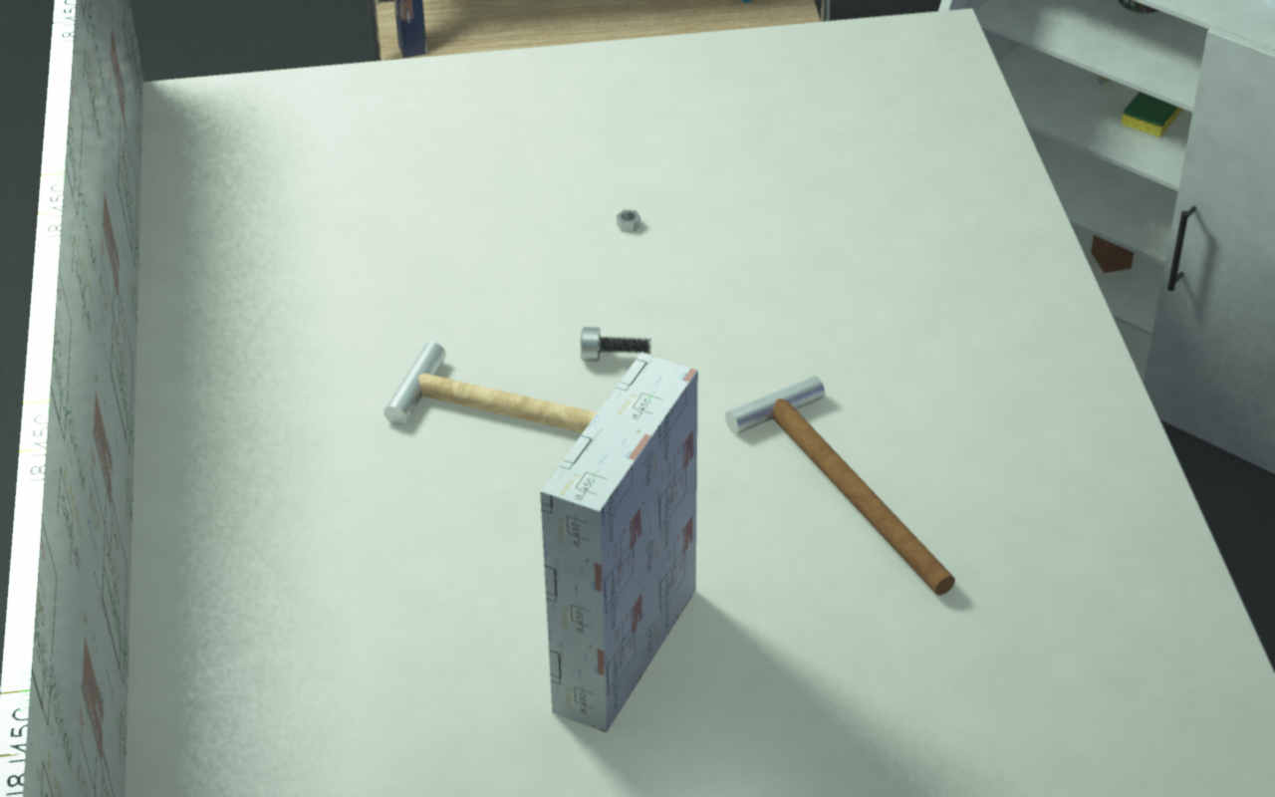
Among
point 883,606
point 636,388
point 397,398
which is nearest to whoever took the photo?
point 636,388

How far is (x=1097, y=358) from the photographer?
2554 mm

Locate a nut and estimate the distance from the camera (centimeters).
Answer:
(629,220), 274.2 centimeters

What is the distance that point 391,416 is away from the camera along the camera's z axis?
97.64 inches

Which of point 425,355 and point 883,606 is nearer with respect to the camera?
point 883,606

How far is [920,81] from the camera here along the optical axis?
2.949 metres

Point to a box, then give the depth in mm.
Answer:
(621, 540), 2046 mm

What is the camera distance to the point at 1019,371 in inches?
99.97

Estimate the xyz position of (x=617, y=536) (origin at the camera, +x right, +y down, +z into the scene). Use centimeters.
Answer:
(-1.8, 12.1, 203.3)

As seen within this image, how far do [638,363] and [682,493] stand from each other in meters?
0.140

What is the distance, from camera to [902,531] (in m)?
2.325

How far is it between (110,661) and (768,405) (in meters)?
0.748

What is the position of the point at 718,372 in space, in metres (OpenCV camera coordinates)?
(0.089, -0.029, 2.543)

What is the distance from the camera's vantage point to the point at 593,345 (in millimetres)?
2532

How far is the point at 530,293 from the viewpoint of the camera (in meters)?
2.646

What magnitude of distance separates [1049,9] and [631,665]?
5.443 ft

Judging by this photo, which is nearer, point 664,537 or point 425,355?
point 664,537

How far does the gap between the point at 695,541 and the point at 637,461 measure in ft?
0.814

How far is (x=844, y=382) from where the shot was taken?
99.57 inches
